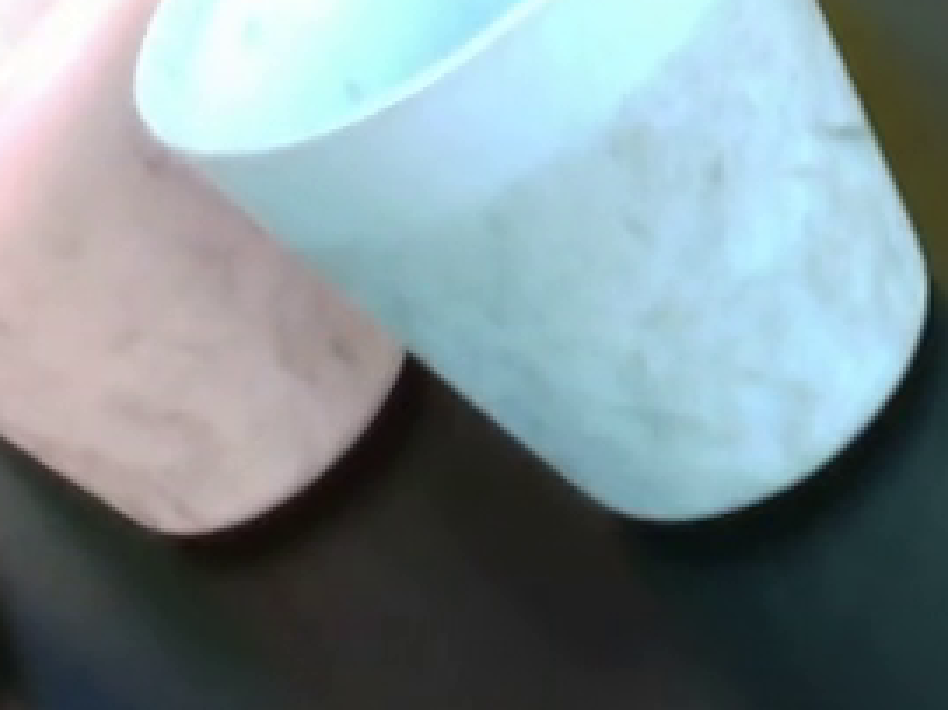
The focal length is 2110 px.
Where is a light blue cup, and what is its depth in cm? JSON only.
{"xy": [498, 47], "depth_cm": 19.9}
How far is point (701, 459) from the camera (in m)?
0.245
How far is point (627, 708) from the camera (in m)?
0.245
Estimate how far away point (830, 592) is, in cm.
23.9
